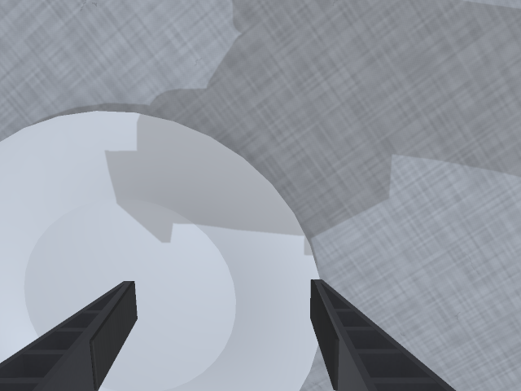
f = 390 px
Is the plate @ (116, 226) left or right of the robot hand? Going by the photo, left.
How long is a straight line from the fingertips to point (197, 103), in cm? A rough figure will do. 10 cm, roughly.
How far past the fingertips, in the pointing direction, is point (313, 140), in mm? Something like 56 mm.
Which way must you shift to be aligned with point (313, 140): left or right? My answer: right.
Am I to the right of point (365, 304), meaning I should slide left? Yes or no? no
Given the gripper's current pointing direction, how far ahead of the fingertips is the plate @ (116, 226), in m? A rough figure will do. Roughly 0.06 m.
